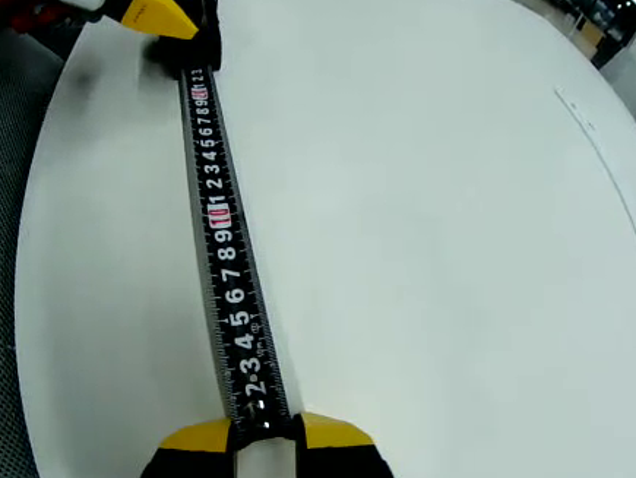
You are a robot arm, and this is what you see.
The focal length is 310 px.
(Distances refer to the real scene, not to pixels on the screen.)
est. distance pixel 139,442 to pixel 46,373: 2.7 inches
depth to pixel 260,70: 8.3 inches
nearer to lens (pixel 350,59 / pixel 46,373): Pixel 46,373
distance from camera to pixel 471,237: 6.8 inches
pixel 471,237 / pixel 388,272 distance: 2.5 inches
